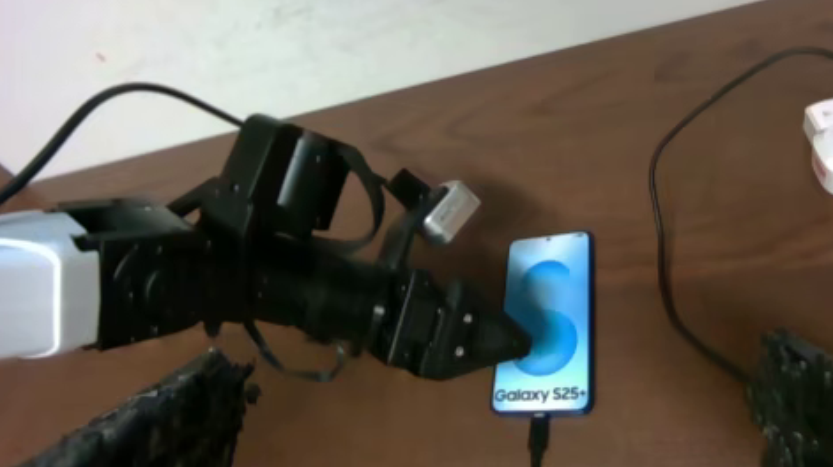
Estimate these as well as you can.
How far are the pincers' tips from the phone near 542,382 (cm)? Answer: 34.1
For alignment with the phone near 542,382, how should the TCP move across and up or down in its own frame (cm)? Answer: right by 4.4, down by 23.0
